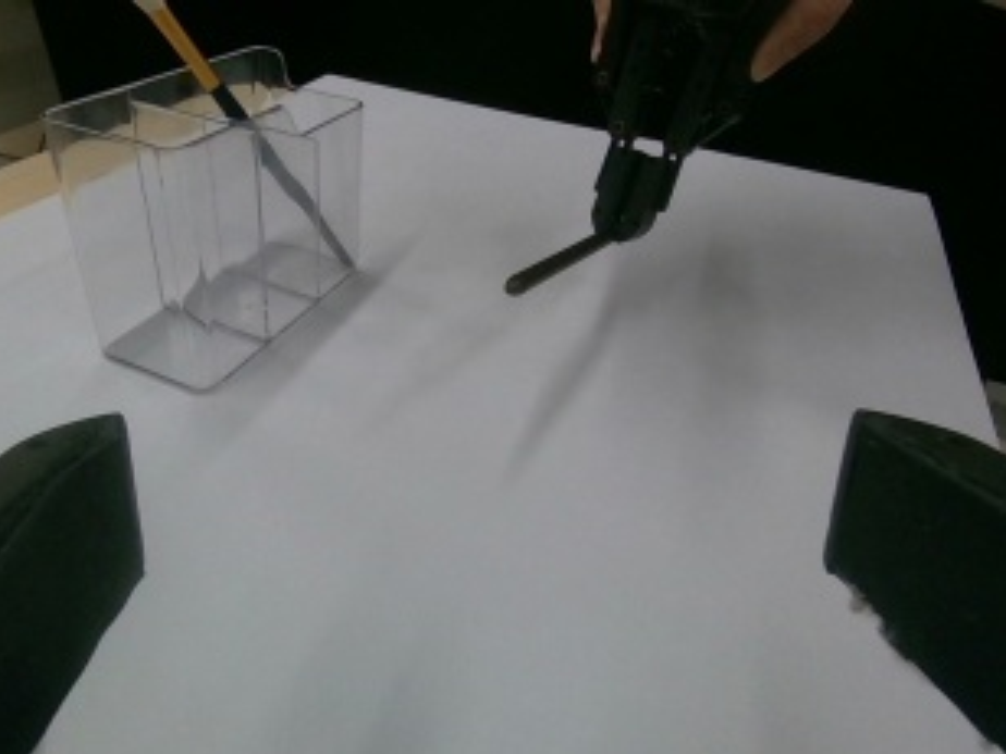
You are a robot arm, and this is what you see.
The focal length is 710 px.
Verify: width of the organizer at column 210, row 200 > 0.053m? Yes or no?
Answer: yes
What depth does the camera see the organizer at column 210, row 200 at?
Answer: 245mm
